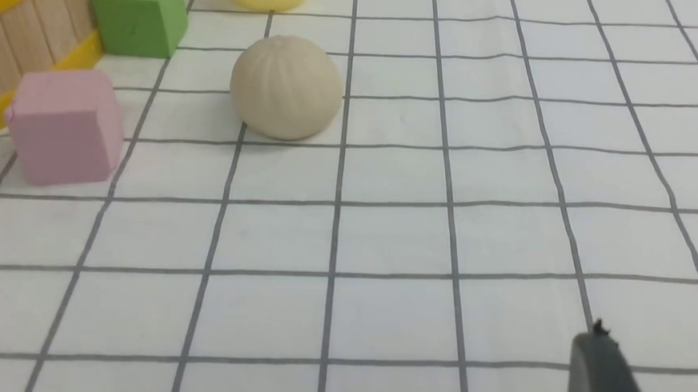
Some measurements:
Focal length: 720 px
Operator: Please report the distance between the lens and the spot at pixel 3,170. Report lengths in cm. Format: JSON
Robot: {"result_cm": 32.9}
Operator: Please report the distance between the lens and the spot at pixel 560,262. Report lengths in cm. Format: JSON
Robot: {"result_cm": 28.3}
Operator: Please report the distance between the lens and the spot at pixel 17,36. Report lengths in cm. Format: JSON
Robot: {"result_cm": 33.8}
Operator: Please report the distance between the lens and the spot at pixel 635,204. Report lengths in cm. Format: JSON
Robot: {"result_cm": 30.6}
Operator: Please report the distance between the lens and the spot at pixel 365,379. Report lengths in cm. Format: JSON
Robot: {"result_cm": 24.5}
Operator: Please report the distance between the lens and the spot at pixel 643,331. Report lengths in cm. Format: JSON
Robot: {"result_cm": 25.7}
